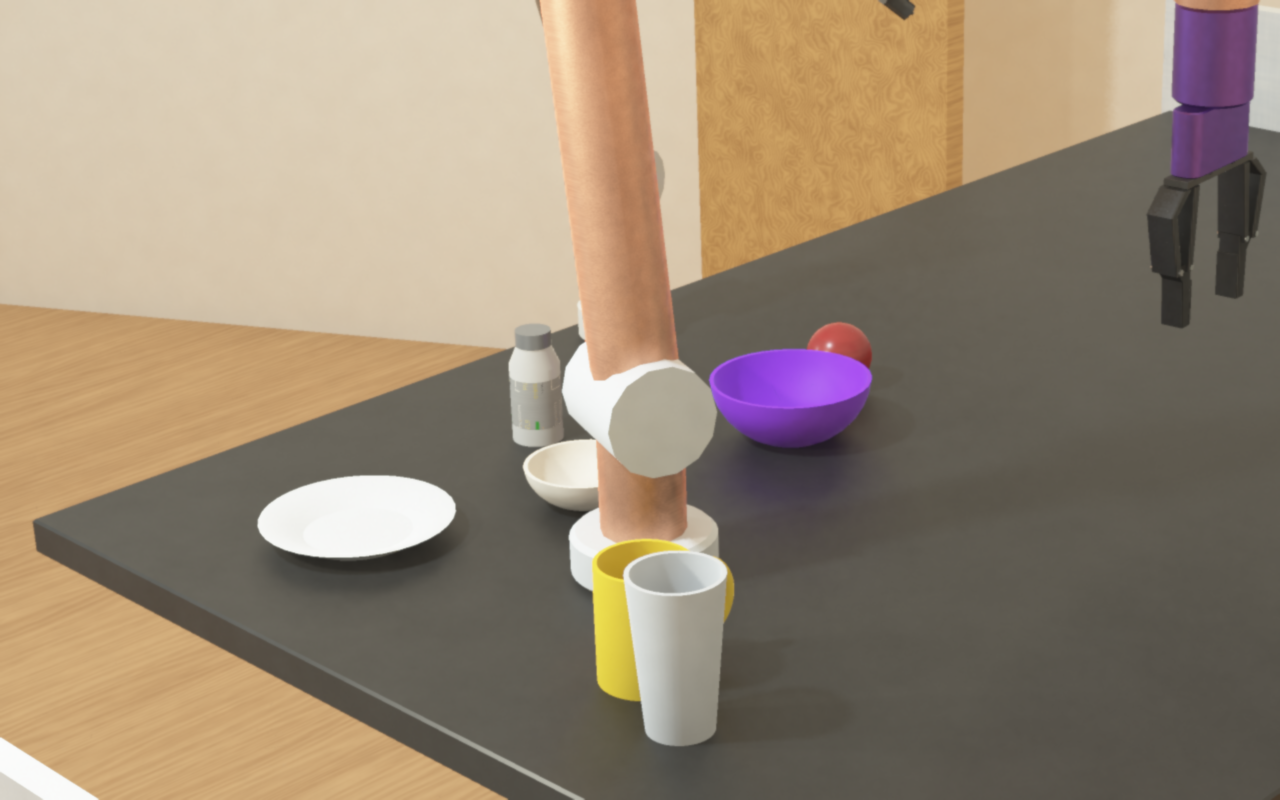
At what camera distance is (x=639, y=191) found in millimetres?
1743

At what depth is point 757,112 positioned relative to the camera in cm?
392.6

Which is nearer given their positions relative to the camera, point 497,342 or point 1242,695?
point 1242,695

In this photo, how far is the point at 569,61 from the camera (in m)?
1.704

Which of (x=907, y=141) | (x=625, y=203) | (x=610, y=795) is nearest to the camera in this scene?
(x=610, y=795)

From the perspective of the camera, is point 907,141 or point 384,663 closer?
point 384,663

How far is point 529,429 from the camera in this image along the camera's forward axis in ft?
6.911

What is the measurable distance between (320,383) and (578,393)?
9.004 ft

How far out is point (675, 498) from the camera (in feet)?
6.036

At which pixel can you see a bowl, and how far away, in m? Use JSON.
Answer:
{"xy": [790, 389], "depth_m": 2.157}

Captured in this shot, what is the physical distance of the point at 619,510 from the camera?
1.836 metres

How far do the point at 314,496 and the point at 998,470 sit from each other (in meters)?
0.543

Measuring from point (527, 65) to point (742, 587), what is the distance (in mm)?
2693

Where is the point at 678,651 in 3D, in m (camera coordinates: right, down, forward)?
(0.024, 0.159, 1.607)

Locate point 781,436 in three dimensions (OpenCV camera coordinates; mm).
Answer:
(114, 30, 2058)

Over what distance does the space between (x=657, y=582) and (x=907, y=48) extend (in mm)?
2146

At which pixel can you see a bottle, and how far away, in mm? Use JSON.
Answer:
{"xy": [535, 388], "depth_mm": 2092}

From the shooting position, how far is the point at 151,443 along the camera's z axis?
4.292m

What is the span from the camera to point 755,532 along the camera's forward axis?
6.360 feet
